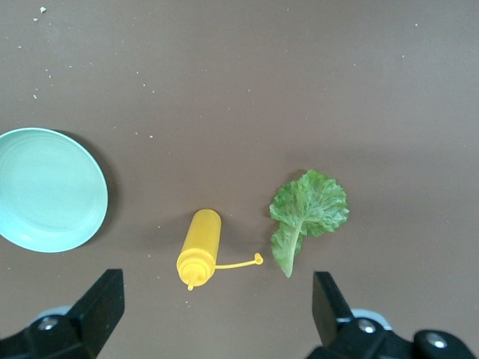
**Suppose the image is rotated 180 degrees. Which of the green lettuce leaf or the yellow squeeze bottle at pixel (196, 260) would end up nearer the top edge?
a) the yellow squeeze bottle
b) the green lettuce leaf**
a) the yellow squeeze bottle

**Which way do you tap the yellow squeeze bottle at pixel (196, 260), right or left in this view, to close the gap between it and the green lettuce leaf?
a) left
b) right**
b) right

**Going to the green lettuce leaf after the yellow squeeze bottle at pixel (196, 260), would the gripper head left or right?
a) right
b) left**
a) right

